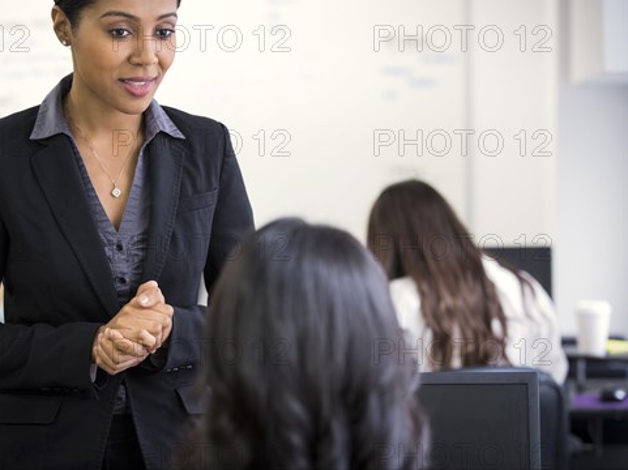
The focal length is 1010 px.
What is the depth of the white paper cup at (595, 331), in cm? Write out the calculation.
Endpoints: (593, 300), (593, 356)
True size: about 21.0 cm
Apparent size = 356 - 300 = 56 px
Distance from the camera = focal length * true size / apparent size = 1010 * 21.0 / 56 = 378.8 cm
